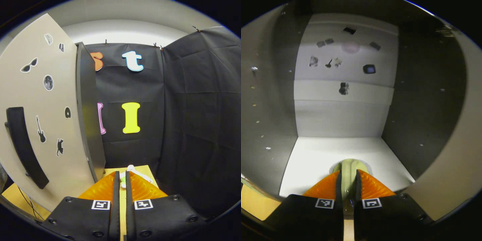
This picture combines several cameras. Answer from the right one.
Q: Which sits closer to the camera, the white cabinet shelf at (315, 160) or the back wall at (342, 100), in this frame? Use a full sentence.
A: Out of the white cabinet shelf at (315, 160) and the back wall at (342, 100), closest to the camera is the white cabinet shelf.
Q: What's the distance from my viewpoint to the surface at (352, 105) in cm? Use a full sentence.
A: Seen from the camera, the surface at (352, 105) lies at a depth of 38cm.
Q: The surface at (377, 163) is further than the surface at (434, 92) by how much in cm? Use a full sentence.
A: The depth gap between the surface at (434, 92) and the farther surface at (377, 163) is 11cm.
